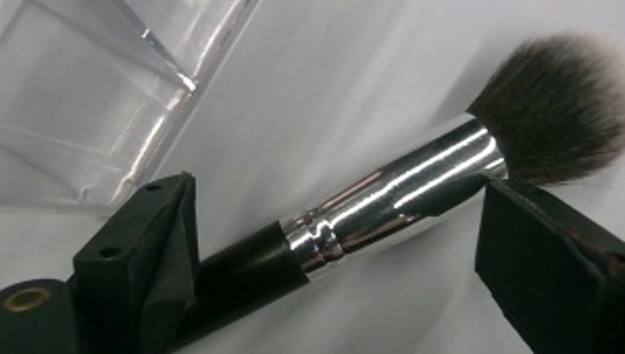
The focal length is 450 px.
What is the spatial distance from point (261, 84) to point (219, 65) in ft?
0.04

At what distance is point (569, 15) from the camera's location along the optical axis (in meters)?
0.12

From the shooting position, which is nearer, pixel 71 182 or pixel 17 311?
pixel 17 311

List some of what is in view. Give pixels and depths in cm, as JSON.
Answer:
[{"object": "makeup brush", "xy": [436, 186], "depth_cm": 10.3}]

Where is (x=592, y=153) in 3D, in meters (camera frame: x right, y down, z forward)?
(0.061, -0.005, 0.101)

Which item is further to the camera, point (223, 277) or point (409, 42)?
point (409, 42)

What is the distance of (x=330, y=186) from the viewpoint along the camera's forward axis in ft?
0.39

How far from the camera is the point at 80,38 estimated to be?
0.12 meters

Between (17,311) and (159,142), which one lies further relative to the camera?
(159,142)

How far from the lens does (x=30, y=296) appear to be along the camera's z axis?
0.201 feet

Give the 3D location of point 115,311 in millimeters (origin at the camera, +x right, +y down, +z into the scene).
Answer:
(-28, 19, 63)

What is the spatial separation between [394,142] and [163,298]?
0.237 ft

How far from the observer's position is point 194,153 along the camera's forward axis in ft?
0.40

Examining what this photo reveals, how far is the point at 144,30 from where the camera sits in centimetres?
12.5

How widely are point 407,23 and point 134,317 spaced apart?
10.0 centimetres

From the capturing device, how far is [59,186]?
12.0cm

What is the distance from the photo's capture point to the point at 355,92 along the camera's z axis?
121 mm

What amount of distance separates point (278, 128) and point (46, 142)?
0.211 ft
